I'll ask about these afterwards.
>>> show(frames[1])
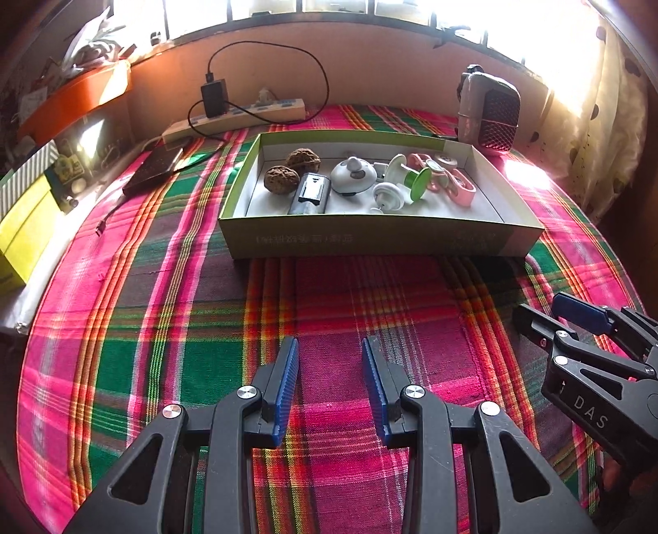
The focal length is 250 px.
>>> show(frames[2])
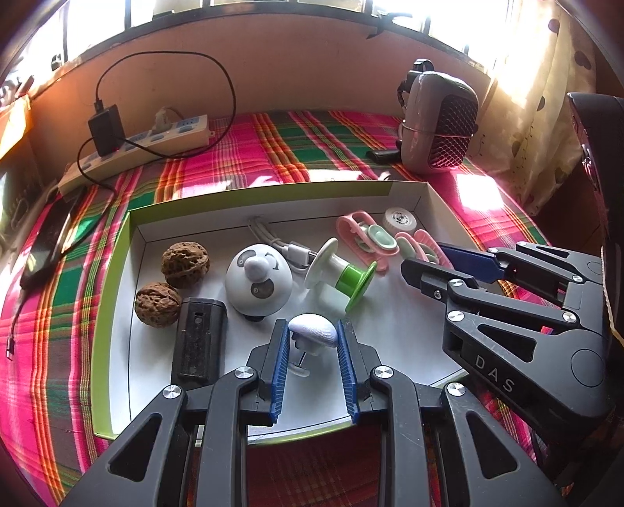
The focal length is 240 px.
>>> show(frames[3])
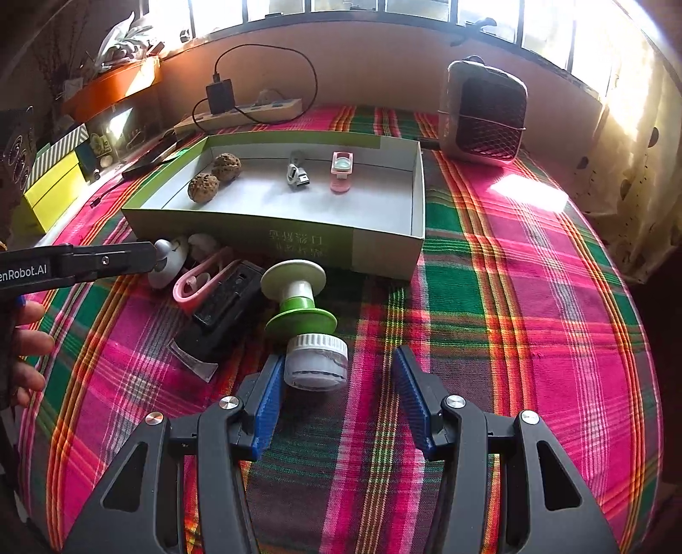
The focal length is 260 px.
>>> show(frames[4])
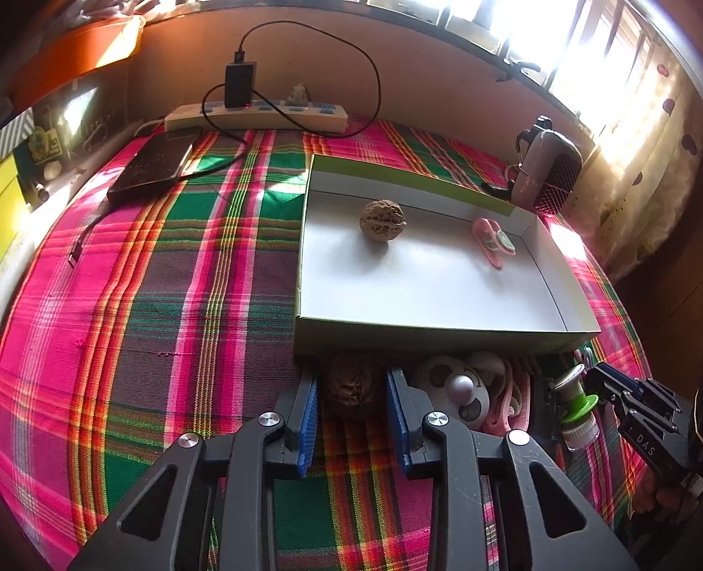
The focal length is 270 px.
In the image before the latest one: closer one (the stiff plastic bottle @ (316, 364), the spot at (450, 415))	The spot at (450, 415)
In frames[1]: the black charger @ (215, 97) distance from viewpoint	31.3 cm
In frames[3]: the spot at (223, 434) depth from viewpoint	6.1 cm
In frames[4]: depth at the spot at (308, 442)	7.9 cm
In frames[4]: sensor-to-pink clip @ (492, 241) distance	21.4 cm
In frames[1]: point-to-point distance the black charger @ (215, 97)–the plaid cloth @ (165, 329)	39.1 cm
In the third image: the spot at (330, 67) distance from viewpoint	38.3 cm
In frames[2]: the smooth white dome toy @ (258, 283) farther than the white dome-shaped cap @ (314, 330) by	2.1 cm
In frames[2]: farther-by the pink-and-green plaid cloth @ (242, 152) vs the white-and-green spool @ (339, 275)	12.7 cm
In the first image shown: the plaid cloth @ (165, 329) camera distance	13.2 cm
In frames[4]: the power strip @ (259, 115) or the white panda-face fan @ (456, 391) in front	The white panda-face fan
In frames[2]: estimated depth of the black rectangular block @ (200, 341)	10.3 cm
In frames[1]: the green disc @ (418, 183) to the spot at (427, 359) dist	14.0 cm
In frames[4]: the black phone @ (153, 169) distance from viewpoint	18.0 cm
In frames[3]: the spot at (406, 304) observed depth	14.6 cm
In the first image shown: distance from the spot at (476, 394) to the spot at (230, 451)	12.2 cm
